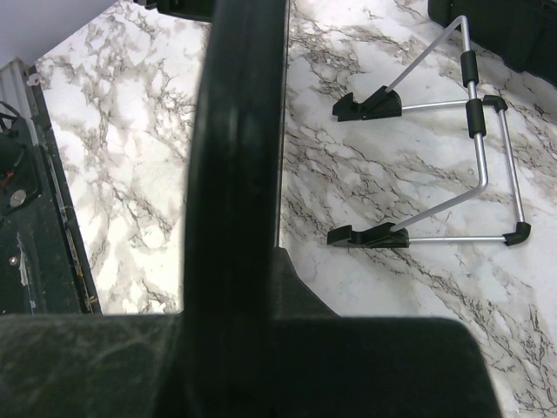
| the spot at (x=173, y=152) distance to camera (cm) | 45.9 |
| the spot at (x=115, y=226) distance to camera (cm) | 43.9 |
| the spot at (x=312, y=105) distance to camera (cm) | 41.9 |
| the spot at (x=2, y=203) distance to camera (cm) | 51.9 |
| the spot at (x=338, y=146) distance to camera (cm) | 38.5 |
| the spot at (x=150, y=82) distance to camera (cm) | 53.4 |
